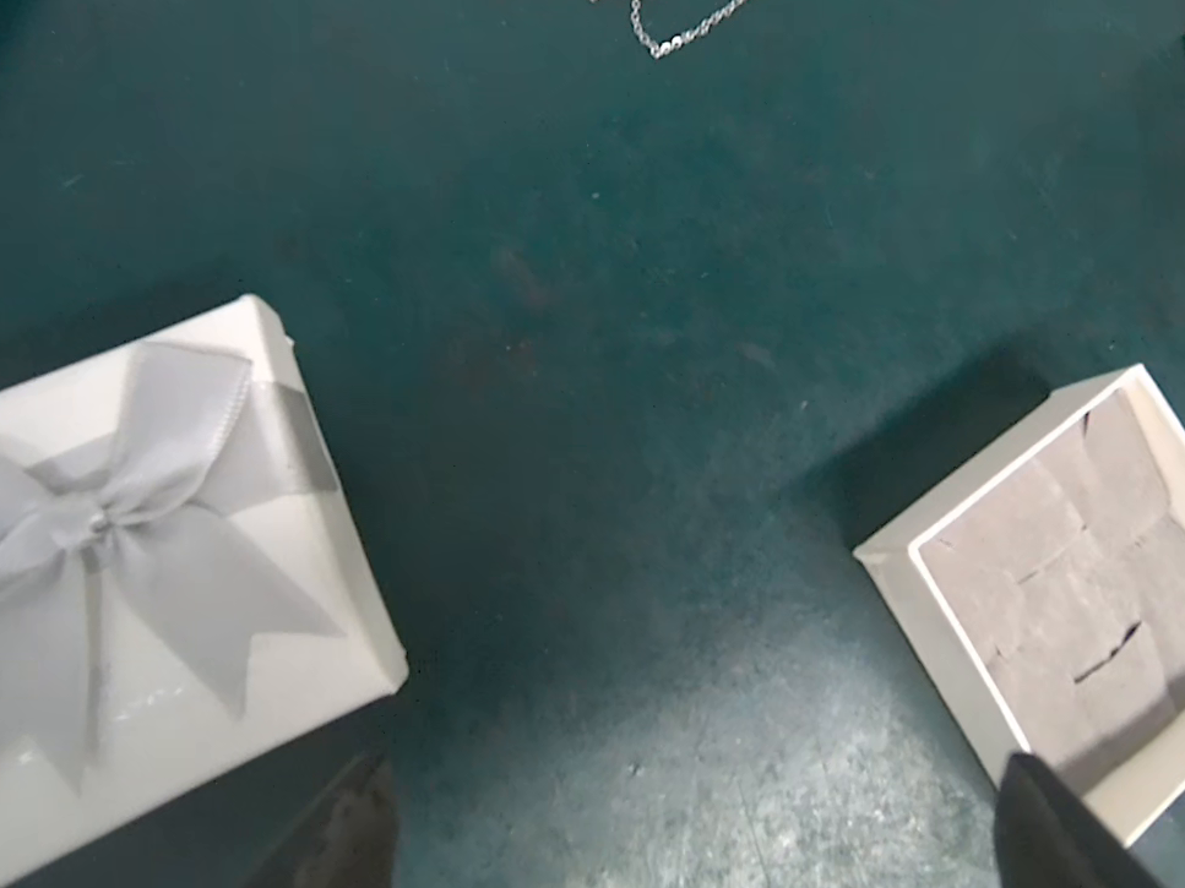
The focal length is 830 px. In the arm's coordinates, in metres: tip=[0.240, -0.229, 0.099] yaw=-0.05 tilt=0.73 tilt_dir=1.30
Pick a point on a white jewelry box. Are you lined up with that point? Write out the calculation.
White jewelry box: pixel (987, 695)
Going straight down, the gripper lands at: (611, 697)
Offset right in the picture ≈ 0.074 m
Offset up in the picture ≈ 0.002 m
Picture right, in the arm's axes = (cos(yaw), sin(yaw)) = (cos(-0.05), sin(-0.05)) = (0.999, -0.050)
Picture up, in the arm's axes = (-sin(yaw), cos(yaw)) = (0.050, 0.999)
Move = offset right * picture right + offset up * picture up = 0.074 * (0.999, -0.050) + 0.002 * (0.050, 0.999) = (0.074, -0.002) m
Target = tip + move = (0.240, -0.229) + (0.074, -0.002) = (0.314, -0.231) m
Distance to move = sqrt(0.074^2 + (-0.002)^2) = 0.074 m
Lined up (within 0.02 m)? 0.074 >= 0.02, so no
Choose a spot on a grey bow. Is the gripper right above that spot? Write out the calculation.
Grey bow: pixel (22, 537)
Going straight down, the gripper lands at: (611, 697)
Offset right in the picture ≈ -0.101 m
Offset up in the picture ≈ 0.031 m
Picture right, in the arm's axes = (cos(yaw), sin(yaw)) = (cos(-0.05), sin(-0.05)) = (0.999, -0.050)
Picture up, in the arm's axes = (-sin(yaw), cos(yaw)) = (0.050, 0.999)
Move = offset right * picture right + offset up * picture up = -0.101 * (0.999, -0.050) + 0.031 * (0.050, 0.999) = (-0.099, 0.036) m
Target = tip + move = (0.240, -0.229) + (-0.099, 0.036) = (0.141, -0.193) m
Distance to move = sqrt((-0.099)^2 + 0.036^2) = 0.105 m
Lined up (within 0.02 m)? 0.105 >= 0.02, so no
